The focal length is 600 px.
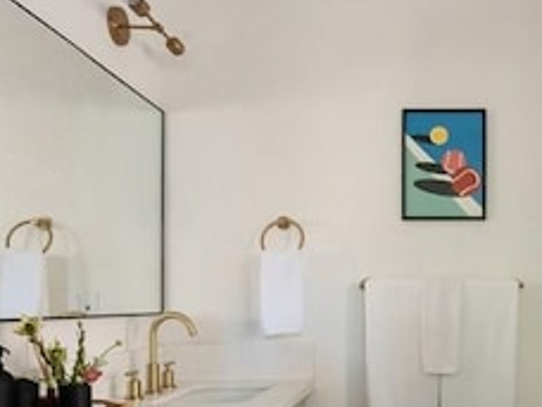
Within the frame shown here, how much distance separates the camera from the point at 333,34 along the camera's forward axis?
8.17 feet

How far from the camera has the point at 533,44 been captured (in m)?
2.28

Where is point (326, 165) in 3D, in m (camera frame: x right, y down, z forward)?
(0.24, -0.14, 2.41)

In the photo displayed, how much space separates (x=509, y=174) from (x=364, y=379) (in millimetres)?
972

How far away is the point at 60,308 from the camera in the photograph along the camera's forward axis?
186cm

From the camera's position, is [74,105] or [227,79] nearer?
[74,105]

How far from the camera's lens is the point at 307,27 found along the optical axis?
99.3 inches

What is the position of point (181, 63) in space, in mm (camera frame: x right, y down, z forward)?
(-296, -518, 2627)

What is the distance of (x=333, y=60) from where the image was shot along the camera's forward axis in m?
2.47

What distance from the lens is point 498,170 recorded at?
224 centimetres

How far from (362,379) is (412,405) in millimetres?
236

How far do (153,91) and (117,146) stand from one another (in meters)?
0.41

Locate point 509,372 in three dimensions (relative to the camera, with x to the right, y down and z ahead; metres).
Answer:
(0.87, 0.61, 2.02)

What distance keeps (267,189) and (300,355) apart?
25.8 inches

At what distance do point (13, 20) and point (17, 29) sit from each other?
0.02m

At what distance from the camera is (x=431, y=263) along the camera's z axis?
2244 mm

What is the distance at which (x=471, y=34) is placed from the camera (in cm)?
235

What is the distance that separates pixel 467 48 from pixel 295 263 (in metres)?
1.06

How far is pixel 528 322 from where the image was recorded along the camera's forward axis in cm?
213

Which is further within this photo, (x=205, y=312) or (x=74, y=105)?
(x=205, y=312)
